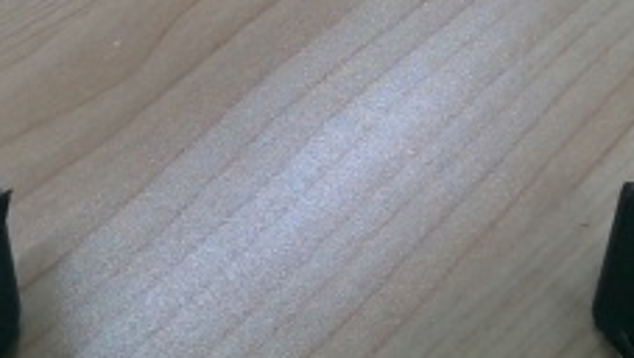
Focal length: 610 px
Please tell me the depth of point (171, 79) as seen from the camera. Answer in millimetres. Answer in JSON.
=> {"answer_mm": 114}
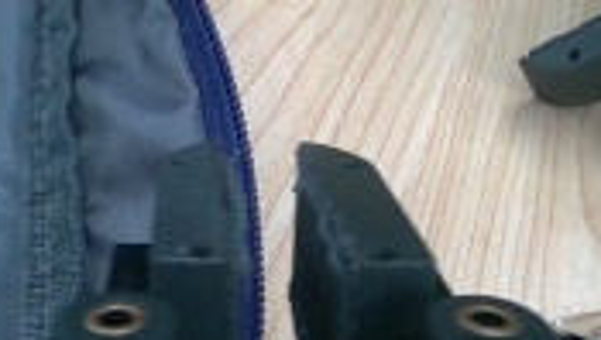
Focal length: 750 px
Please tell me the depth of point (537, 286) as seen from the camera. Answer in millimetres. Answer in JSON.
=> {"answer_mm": 170}
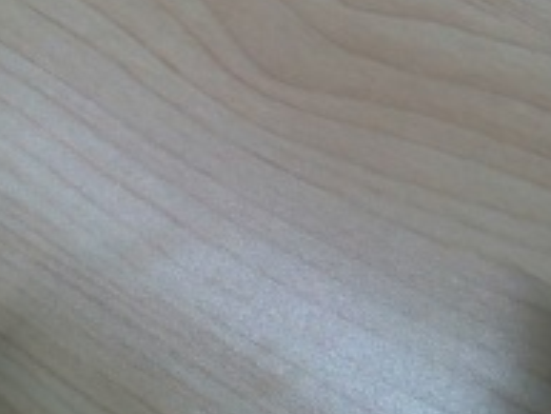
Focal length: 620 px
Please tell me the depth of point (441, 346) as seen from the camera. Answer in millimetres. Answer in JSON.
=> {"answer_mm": 100}
